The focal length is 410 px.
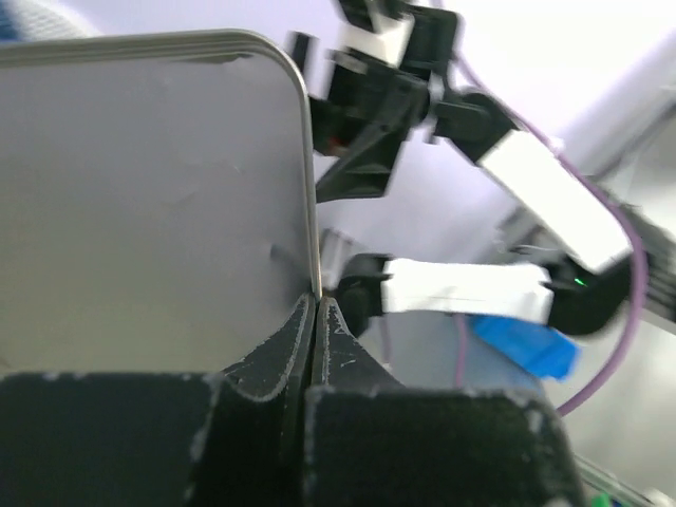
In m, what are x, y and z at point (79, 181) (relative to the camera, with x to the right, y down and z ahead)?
(-0.100, -0.029, 0.160)

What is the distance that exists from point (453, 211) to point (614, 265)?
0.391m

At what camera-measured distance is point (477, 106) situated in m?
0.404

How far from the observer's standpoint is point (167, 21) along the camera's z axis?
0.679 m

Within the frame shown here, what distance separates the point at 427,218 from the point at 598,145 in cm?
31.7

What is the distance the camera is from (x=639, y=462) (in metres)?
1.127

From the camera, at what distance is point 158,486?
29 millimetres

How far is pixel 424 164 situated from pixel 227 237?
65.6cm

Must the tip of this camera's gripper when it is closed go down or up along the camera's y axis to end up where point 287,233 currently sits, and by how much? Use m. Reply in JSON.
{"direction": "up", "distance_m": 0.026}

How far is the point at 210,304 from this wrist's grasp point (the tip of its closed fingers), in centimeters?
4.8

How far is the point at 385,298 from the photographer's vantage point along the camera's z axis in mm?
525

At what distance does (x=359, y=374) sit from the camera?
79mm

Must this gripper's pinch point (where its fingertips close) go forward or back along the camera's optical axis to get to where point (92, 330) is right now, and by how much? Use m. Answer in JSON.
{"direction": "forward", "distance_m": 0.023}

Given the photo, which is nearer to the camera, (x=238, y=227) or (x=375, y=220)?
(x=238, y=227)

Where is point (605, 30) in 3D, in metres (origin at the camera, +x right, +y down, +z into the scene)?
(0.405, -0.340, 0.615)

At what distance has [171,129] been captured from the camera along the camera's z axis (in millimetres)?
154

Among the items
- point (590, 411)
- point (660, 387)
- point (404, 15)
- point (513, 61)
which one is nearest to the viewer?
point (404, 15)

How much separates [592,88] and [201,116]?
720 millimetres

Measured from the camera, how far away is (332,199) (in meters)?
0.339

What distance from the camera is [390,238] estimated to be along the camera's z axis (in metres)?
0.857

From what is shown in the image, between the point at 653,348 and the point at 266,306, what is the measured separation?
1245 mm

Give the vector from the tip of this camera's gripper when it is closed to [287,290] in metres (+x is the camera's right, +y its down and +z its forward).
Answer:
(-0.013, -0.004, 0.012)

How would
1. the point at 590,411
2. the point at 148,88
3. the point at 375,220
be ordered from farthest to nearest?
the point at 590,411 > the point at 375,220 > the point at 148,88

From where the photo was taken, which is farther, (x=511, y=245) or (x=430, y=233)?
(x=430, y=233)

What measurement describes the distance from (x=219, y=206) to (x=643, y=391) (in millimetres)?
1322

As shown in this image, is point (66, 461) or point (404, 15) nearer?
point (66, 461)

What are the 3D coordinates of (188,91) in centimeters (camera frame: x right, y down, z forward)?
(-5.4, -6.0, 15.0)
